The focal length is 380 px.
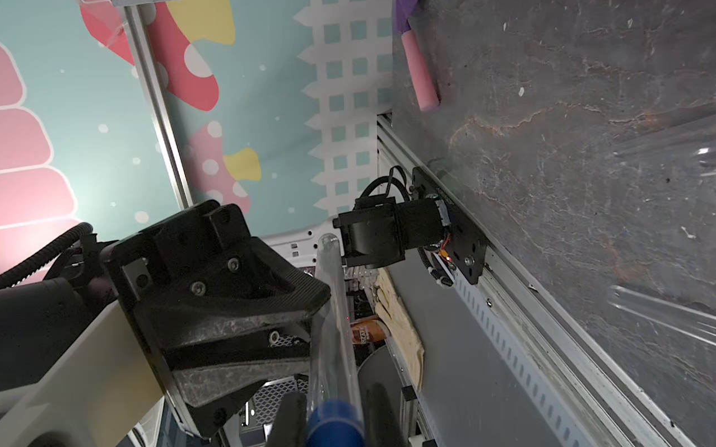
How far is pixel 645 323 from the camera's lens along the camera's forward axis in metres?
0.275

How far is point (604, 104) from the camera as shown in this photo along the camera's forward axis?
0.893 ft

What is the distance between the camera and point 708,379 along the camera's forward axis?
0.794 feet

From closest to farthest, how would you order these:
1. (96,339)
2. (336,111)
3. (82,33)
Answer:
(96,339) < (82,33) < (336,111)

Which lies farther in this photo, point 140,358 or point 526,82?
point 526,82

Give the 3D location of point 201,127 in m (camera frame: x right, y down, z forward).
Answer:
(-0.300, -0.172, 0.691)

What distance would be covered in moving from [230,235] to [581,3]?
0.282m

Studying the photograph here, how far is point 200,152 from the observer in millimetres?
715

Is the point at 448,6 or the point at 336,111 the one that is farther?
the point at 336,111

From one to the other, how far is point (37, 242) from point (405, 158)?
73.9 centimetres

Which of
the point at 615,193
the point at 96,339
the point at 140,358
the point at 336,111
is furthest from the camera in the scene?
the point at 336,111

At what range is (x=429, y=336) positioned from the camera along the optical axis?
70.8 centimetres

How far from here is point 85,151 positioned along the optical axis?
0.654m

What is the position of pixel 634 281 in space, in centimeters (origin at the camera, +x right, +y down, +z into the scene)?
(19.0, 3.7, 27.7)

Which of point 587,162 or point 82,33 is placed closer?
point 587,162

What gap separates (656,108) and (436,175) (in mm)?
324

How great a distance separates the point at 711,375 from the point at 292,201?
69.3 centimetres

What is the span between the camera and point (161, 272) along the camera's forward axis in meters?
0.179

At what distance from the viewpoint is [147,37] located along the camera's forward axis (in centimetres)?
59.6

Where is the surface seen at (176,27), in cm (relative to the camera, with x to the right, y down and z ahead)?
(-30.7, -30.9, 60.2)

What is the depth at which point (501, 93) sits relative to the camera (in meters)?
0.378

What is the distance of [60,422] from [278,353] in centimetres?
7.7

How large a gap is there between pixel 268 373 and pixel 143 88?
0.621m
